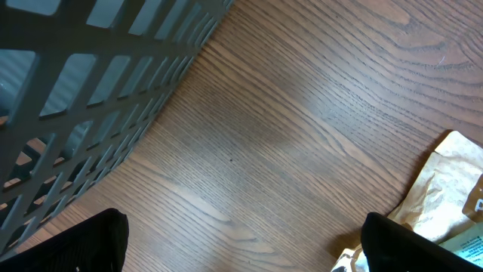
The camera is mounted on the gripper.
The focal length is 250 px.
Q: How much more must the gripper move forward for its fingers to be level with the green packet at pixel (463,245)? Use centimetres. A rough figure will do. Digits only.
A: 8
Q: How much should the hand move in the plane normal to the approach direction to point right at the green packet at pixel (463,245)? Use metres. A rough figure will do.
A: 0.20 to the right / 0.11 down
